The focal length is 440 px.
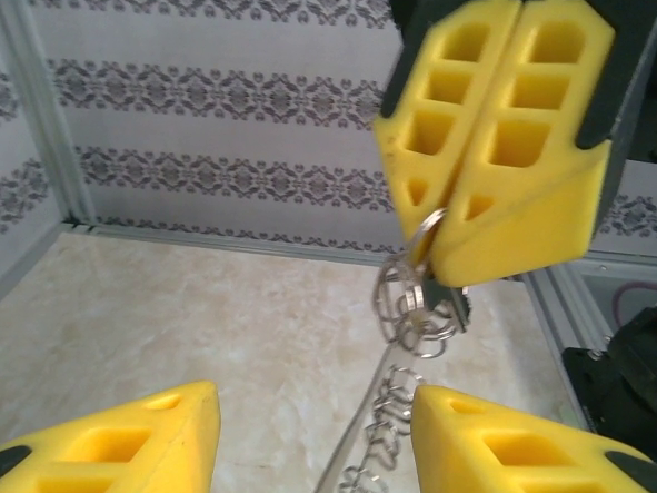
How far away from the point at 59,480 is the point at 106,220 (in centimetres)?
79.4

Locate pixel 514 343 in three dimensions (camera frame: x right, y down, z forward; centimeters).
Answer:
(23.0, 12.0, 54.9)

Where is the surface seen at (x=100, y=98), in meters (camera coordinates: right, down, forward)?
(-0.334, -0.217, 0.624)

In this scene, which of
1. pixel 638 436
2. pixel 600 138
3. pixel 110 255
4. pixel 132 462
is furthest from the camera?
pixel 110 255

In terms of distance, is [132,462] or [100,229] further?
[100,229]

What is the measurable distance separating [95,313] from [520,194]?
573mm

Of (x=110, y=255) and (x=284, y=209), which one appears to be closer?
(x=110, y=255)

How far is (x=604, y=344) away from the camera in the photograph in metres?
0.556

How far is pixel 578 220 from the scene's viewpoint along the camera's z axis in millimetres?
92

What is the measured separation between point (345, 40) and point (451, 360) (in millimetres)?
415

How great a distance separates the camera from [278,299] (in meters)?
0.584

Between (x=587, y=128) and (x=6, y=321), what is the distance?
2.094ft

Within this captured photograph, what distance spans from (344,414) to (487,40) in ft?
1.385

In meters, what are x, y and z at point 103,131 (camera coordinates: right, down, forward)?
(-0.346, -0.176, 0.657)

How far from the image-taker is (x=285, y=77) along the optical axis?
1.918 feet

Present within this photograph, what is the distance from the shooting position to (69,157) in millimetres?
678

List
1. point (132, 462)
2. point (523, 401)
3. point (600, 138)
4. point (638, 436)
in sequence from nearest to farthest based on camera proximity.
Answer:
point (132, 462), point (600, 138), point (638, 436), point (523, 401)

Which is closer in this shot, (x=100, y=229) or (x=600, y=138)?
(x=600, y=138)

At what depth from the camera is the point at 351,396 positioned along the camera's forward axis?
18.74 inches

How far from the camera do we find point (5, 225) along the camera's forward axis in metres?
0.600

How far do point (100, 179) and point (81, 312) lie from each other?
0.867 feet

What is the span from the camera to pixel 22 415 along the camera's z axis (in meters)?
0.430

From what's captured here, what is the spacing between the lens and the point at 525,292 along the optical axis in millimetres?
627
